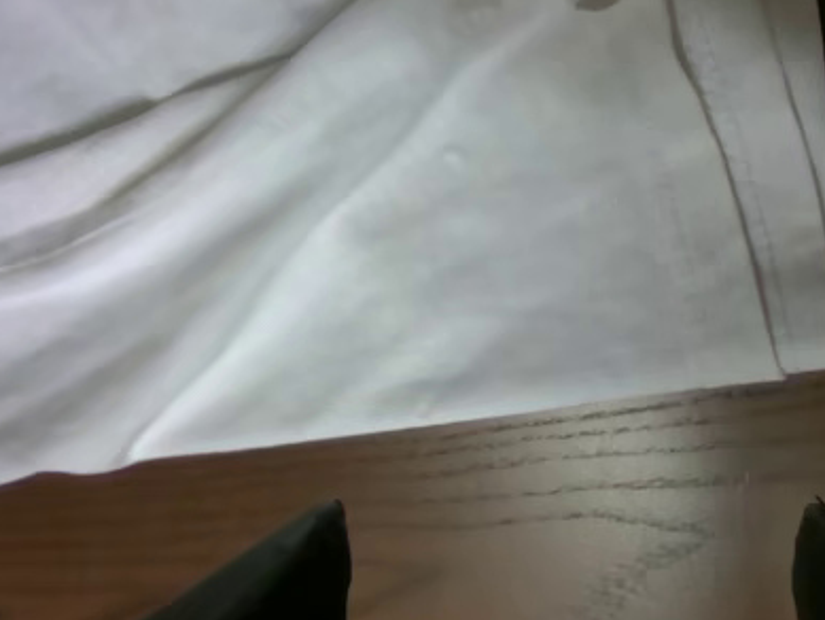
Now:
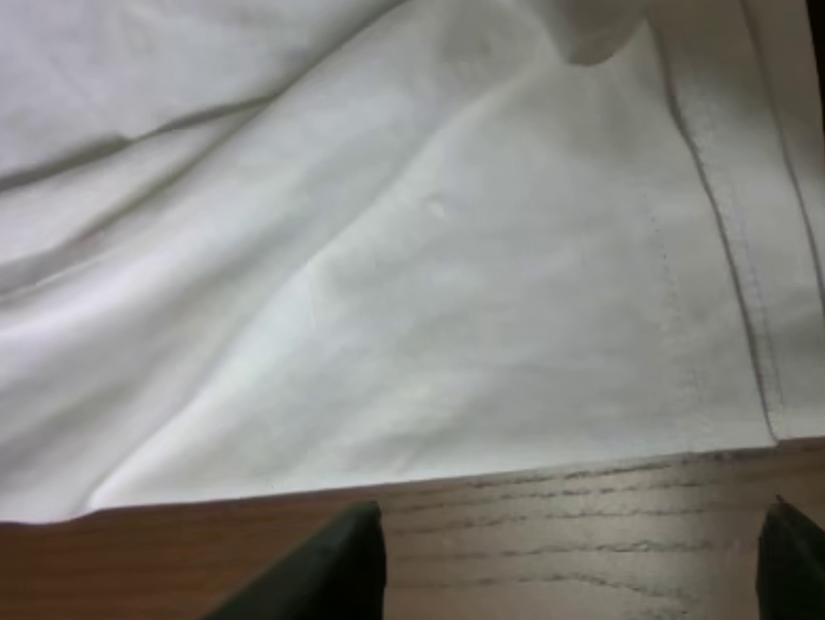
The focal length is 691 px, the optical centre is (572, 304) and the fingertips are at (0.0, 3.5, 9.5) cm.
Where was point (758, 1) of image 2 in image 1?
out of view
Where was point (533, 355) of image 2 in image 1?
[547, 300]
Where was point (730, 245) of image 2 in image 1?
[736, 184]
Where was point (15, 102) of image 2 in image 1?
[43, 70]
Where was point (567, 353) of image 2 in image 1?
[579, 297]
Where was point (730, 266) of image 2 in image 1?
[736, 205]
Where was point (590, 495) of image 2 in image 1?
[606, 435]
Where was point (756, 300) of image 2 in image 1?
[762, 238]
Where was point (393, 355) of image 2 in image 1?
[412, 304]
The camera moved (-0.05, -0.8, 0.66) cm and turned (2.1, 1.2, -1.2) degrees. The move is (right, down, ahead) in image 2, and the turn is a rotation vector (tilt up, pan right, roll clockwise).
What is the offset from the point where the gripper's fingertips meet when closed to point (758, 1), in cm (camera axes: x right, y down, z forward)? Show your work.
In image 1: out of view, so can't triangulate
Estimated depth ≈ 14.5 cm
Right of the camera = (x - centre x) × depth / focal length = (758 - 572) × 14.5 / 691 = 3.9 cm
Down from the camera = (y - centre y) × depth / focal length = (1 - 304) × 14.5 / 691 = -6.4 cm
Offset = (right, down, depth) - fingertips = (3.9, -6.4, 14.5) - (0.0, 3.5, 9.5) = (3.9, -9.9, 5.0) cm
If I closed now, would that point be between the fingertips? no
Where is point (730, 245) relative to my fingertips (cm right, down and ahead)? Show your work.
In image 1: (736, 184)
Lens distortion: small
Without the rotation = (736, 184) rotated by (-2.1, -1.2, 1.2) degrees = (722, 214)
Shift in y = 214 - 245 = -31 px
Pixels from centre = 214 - 304 = -90 px
Depth = (focal length × move down - pixels from centre × move ahead) / shift = (691 × (-0.8) - (-90) × 0.66) / (-31) = (-552.8 - (-59.4)) / (-31) = -493.4 / (-31) = 15.9 cm
Right of the camera = (x - centre x) × depth / focal length = (730 - 572) × 15.9 / 691 = 3.6 cm
Down from the camera = (y - centre y) × depth / focal length = (245 - 304) × 15.9 / 691 = -1.4 cm
Offset = (right, down, depth) - fingertips = (3.6, -1.4, 15.9) - (0.0, 3.5, 9.5) = (3.6, -4.9, 6.4) cm
If I closed now, would that point be between the fingertips? no
